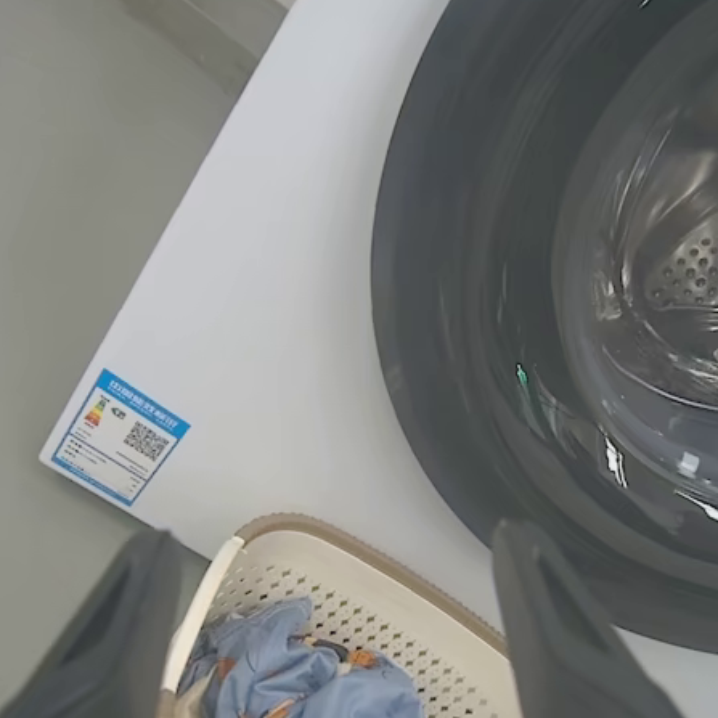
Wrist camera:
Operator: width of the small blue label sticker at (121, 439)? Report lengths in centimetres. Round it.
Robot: approx. 6 centimetres
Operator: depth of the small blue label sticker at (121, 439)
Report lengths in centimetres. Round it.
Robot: approx. 53 centimetres
